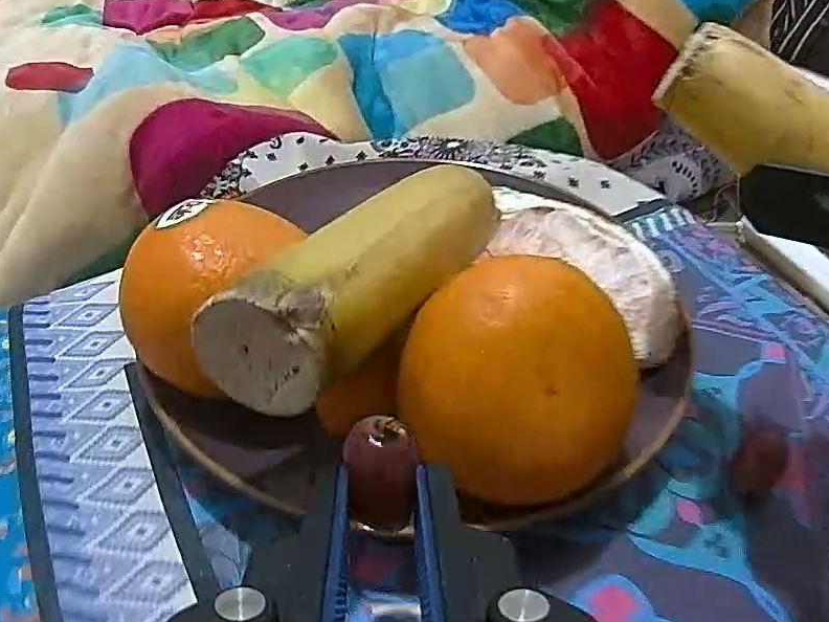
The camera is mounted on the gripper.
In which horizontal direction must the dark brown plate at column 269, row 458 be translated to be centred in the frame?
right

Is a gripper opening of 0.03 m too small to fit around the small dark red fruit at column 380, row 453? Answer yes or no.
no

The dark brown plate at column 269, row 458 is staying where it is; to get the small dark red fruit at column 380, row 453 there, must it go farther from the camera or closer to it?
farther

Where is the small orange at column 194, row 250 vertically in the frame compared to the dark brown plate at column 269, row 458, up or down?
up

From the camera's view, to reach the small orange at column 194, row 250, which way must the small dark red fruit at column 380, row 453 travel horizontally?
left

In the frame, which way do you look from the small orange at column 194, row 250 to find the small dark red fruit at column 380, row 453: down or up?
down

